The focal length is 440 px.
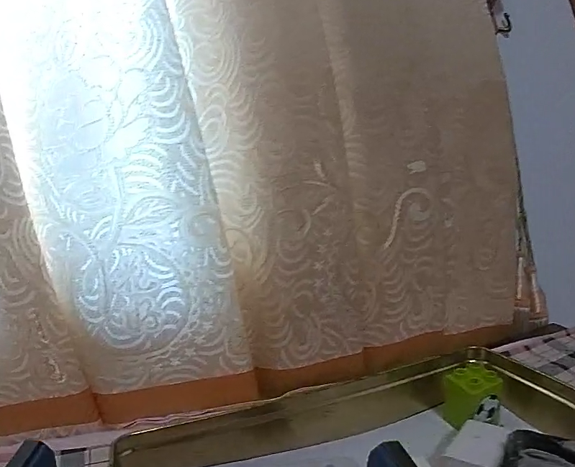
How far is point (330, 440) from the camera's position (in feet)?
0.92

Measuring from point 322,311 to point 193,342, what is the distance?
4.50 inches

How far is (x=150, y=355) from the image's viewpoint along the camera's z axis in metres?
0.34

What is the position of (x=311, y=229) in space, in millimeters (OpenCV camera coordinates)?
(20, -3, 370)

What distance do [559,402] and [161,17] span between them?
39.6cm

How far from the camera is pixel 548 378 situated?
10.25 inches

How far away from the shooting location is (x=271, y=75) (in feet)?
1.12

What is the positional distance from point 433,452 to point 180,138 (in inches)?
11.20

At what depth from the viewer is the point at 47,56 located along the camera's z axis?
0.28 m

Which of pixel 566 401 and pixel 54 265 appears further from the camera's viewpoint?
pixel 54 265

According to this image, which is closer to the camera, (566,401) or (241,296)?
(566,401)

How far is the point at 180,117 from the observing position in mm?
319

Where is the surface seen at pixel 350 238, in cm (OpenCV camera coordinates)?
(5.5, 0.3, 38.1)

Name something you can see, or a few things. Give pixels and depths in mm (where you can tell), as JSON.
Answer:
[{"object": "white charger", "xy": [470, 461], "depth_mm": 216}, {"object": "green brick", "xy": [470, 393], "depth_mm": 266}, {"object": "lace curtain", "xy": [97, 153]}]

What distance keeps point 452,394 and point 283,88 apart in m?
0.26

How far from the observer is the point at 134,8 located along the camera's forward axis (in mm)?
295

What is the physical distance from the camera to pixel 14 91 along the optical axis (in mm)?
283

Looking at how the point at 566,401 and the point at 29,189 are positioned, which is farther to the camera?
the point at 29,189
